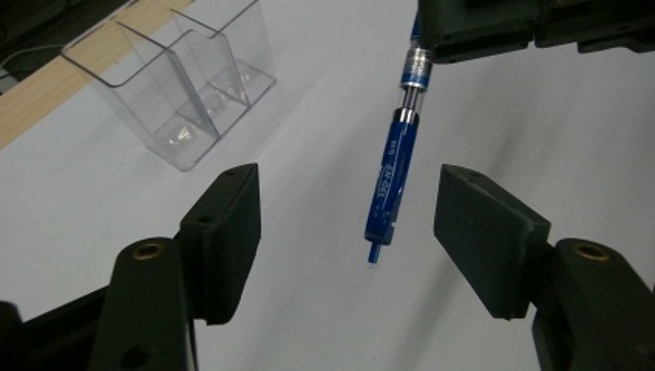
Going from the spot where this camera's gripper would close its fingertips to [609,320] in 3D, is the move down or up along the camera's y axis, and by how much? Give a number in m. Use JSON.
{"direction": "down", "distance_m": 0.020}

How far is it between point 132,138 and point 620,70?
464 millimetres

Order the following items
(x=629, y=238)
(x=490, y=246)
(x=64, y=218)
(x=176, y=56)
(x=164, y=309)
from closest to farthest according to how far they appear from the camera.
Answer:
(x=164, y=309) → (x=490, y=246) → (x=176, y=56) → (x=629, y=238) → (x=64, y=218)

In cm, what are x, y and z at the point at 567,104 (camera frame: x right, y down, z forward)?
(21.8, -7.4, 30.2)

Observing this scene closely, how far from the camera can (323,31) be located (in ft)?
1.181

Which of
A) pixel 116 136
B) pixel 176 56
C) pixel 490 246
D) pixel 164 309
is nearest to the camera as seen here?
pixel 164 309

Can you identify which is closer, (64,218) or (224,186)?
(224,186)

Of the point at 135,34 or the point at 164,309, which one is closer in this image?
the point at 164,309

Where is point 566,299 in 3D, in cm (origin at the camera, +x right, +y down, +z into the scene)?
(4.6, 2.2, 6.4)

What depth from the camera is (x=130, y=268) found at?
0.066 meters

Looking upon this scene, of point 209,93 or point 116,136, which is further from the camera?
point 116,136

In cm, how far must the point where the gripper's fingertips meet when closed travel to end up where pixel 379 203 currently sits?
2.9

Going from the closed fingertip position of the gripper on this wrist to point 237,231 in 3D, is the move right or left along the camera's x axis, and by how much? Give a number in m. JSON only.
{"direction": "left", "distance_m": 0.033}

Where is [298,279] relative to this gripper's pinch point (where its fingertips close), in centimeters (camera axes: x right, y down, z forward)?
(-3.1, 6.5, 12.9)

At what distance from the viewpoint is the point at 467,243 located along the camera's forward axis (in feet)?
0.307

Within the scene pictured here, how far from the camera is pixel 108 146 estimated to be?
0.302m

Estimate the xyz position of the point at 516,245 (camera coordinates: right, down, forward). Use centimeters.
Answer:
(4.3, 1.3, 7.5)

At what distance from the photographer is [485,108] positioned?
30.4 centimetres

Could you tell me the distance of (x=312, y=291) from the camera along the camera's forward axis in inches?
9.31

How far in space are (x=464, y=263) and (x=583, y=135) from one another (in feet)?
0.889

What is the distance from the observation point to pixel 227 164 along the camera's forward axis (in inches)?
11.33

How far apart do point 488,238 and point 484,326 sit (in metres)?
0.171

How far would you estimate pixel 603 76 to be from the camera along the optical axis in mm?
315

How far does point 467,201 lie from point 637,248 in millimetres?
239

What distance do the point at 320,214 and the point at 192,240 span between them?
0.191 meters

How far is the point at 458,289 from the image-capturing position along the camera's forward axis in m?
0.233

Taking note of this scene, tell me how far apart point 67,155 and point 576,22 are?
0.375 m
